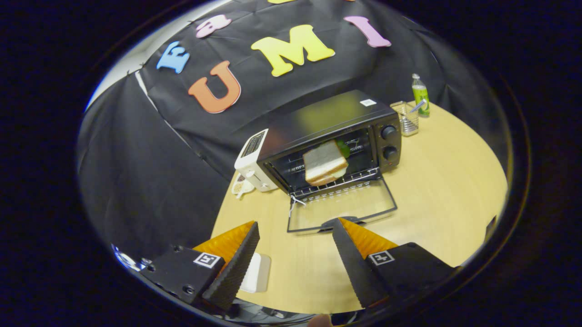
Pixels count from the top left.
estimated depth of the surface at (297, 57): 0.524 metres
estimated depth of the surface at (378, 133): 0.267 metres
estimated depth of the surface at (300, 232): 0.335 metres
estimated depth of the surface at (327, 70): 0.553 metres
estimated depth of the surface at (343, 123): 0.286 metres
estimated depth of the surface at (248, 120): 0.736 metres
